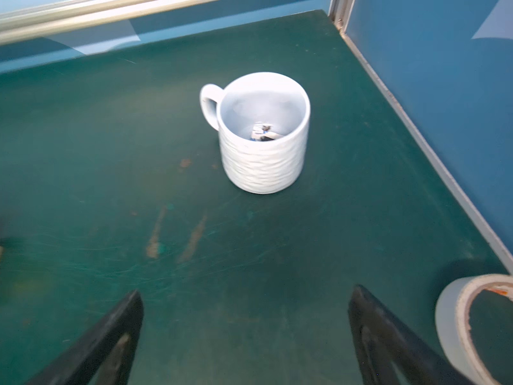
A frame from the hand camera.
wrist camera: gripper needs up or down to point at the pale mug seen at (264, 99)?
Answer: Go up.
I'm aiming for the pale mug seen at (264, 99): left or right from here?
Answer: Hmm, right.
Tell me the along-axis distance from the gripper's tips to the pale mug seen at (264, 99). [cm]
Answer: Looks like 20.3 centimeters.
